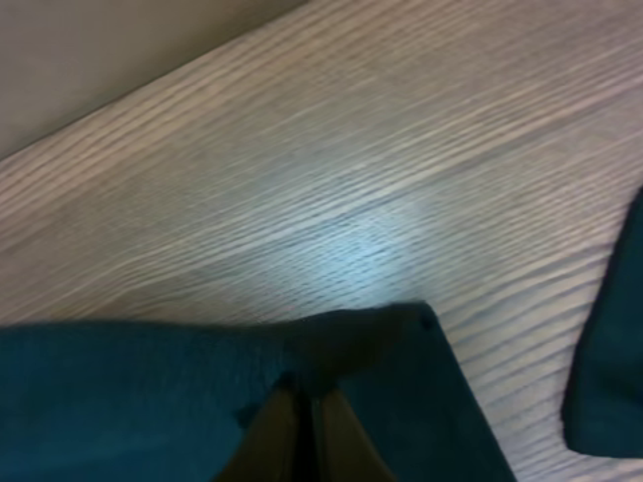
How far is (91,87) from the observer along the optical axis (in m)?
0.33

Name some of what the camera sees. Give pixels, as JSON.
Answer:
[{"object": "fabric", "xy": [409, 402]}]

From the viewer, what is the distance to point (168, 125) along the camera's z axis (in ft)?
1.12

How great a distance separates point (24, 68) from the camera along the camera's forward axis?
11.16 inches

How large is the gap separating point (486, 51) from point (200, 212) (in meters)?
0.24

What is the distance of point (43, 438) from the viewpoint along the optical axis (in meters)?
0.30

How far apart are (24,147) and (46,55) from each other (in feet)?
0.37

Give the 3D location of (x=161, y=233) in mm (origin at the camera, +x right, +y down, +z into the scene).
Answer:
(-123, -6, 329)

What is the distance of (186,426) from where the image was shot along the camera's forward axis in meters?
0.29

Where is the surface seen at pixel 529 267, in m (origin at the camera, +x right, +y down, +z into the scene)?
(0.137, 0.017, 0.290)

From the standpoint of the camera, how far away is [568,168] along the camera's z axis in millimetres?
296

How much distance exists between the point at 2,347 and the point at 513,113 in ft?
1.37

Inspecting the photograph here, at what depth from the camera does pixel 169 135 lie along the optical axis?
13.43 inches

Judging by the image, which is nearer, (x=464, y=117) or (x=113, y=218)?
(x=464, y=117)

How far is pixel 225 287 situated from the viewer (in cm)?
31.6

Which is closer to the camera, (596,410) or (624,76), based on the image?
(596,410)

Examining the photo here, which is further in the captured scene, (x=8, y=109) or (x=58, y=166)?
(x=58, y=166)

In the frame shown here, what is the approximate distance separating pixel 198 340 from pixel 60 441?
122mm
